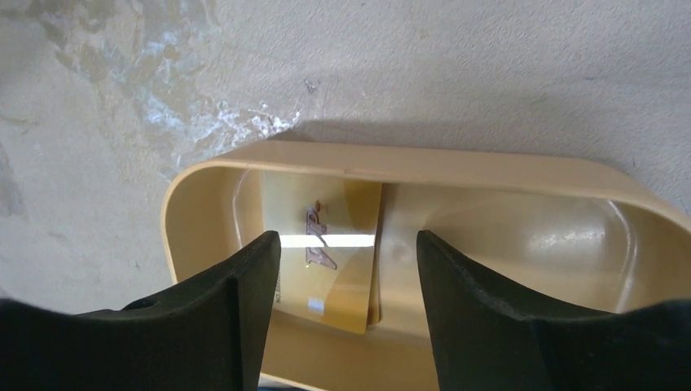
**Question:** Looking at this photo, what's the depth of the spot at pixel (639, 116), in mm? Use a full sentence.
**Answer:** The camera sees the spot at pixel (639, 116) at a depth of 117 millimeters.

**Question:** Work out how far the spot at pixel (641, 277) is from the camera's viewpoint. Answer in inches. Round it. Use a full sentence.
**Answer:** The distance between the lens and the spot at pixel (641, 277) is 5 inches.

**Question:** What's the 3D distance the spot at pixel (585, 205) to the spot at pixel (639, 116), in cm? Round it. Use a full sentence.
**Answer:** The vector from the spot at pixel (585, 205) to the spot at pixel (639, 116) has a length of 3 centimeters.

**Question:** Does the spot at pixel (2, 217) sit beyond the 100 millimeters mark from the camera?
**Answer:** yes

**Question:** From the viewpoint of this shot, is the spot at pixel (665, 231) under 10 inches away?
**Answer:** yes

